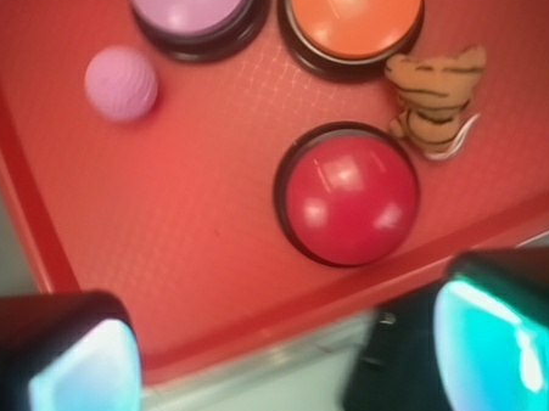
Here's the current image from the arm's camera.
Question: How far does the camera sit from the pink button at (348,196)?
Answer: 21.8 centimetres

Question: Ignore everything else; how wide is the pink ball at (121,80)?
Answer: 3.9 centimetres

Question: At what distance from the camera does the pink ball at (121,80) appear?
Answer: 21.8 centimetres

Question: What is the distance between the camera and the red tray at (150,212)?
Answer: 25.3 centimetres

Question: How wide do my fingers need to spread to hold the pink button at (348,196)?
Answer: 8.1 centimetres

